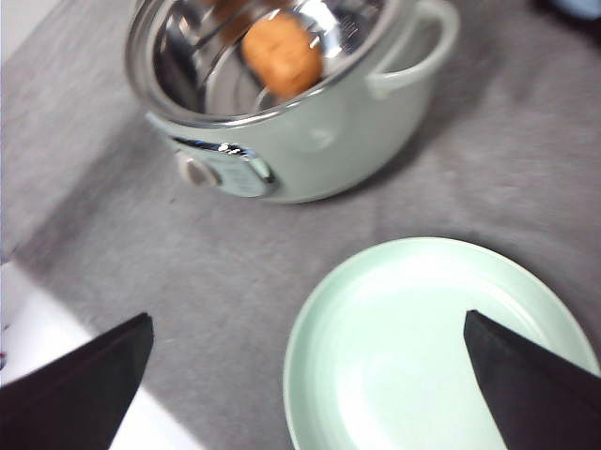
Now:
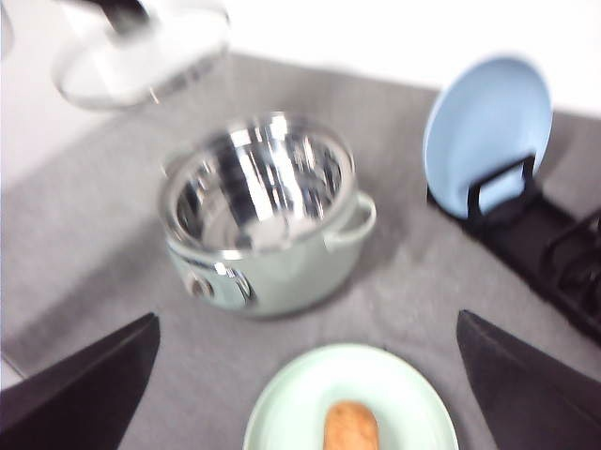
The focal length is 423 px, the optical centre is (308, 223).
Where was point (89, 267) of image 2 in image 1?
[91, 156]
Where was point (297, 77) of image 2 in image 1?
out of view
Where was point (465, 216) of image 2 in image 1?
[599, 15]
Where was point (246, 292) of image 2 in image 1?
[264, 175]
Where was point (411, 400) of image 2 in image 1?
[517, 308]
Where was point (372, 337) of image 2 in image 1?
[453, 222]
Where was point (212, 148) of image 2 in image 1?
out of view
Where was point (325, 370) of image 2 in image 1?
[387, 270]
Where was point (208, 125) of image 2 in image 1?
out of view
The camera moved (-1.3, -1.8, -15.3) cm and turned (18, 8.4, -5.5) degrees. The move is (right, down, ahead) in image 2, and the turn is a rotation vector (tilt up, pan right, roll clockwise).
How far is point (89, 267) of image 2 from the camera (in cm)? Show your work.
Match in image 1: (91, 156)
Lens distortion: small
Without the rotation = (91, 156) rotated by (-18, -8.4, 5.5) degrees = (10, 264)
Parallax in x = 10 - 89 = -79 px
Pixels from centre = 10 - 308 = -298 px
Depth = (focal length * move right - pixels from centre * move ahead) / parallax = (423 * (-1.3) - (-298) * (-15.3)) / (-79) = (-549.9 - 4559.4) / (-79) = -5109.3 / (-79) = 64.7 cm
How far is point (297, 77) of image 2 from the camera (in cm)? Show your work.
Match in image 1: out of view, so can't triangulate
Depth: about 93.2 cm
